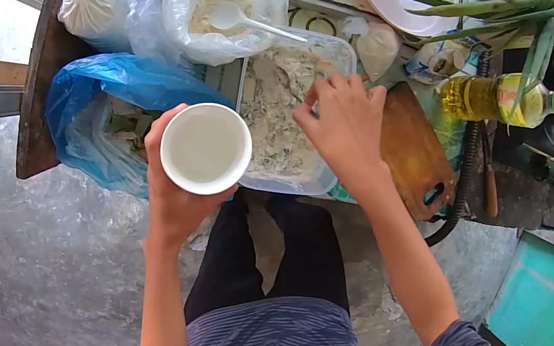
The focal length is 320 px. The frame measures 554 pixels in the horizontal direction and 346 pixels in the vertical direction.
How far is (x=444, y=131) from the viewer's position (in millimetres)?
537

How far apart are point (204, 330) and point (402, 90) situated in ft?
1.680

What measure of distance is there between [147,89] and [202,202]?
11.6cm

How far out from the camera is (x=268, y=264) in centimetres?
141.3

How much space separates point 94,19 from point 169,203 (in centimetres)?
19.0

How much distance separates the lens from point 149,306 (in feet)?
0.997

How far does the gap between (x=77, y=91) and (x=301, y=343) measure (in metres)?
0.465

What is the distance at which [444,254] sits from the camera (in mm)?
1784

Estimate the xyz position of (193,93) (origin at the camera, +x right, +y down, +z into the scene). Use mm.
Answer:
(-86, -83, 320)

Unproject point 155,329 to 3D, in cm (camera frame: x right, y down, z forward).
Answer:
(-13.0, 17.4, 30.5)

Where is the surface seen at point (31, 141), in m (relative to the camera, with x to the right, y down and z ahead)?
(-0.245, -0.031, 0.252)

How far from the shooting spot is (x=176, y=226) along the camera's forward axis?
288mm

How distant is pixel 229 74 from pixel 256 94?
49 millimetres

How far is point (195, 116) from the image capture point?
0.288 meters

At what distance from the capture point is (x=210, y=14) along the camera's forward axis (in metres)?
0.344

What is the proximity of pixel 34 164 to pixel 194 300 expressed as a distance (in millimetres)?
407

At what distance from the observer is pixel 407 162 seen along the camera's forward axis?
51.0cm

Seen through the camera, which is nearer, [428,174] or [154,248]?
[154,248]

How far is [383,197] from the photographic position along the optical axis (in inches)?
11.94
